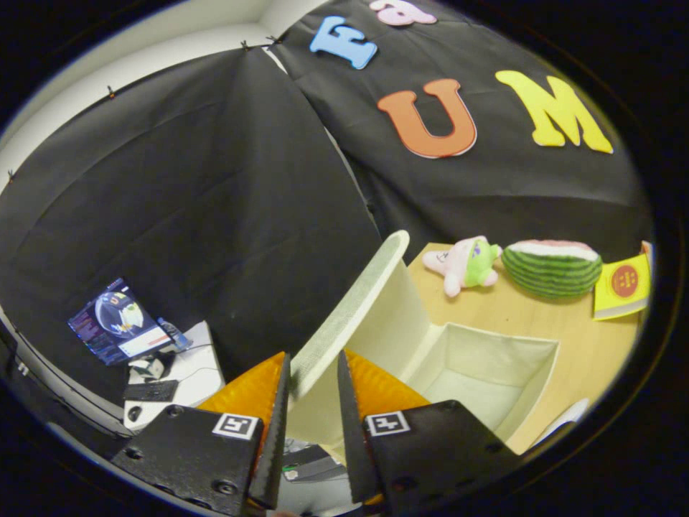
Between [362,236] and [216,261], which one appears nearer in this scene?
[216,261]

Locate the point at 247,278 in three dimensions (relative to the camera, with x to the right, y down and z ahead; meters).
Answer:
(-0.384, 0.090, 0.860)

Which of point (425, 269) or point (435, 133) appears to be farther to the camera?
point (425, 269)

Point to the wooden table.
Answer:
(528, 316)

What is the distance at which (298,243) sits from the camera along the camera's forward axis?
0.884 m

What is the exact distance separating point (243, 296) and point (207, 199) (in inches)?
18.77

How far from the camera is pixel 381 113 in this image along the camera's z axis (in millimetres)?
639

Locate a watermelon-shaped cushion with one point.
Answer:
(551, 268)

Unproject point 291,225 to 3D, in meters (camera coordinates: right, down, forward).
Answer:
(-0.202, -0.144, 0.860)

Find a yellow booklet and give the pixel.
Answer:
(623, 286)

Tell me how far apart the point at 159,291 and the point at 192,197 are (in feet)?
1.573

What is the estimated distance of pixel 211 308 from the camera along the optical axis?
0.851 m

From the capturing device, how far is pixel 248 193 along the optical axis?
0.791 meters

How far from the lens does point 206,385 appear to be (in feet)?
1.804

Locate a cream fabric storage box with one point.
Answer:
(496, 360)

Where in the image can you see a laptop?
[118,324]

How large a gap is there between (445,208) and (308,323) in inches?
30.97

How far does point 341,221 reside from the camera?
0.913m

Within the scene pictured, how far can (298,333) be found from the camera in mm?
1003

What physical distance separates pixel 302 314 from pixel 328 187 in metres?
0.623

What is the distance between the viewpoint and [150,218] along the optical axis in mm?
644

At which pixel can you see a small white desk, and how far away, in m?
[191, 373], 0.631 m
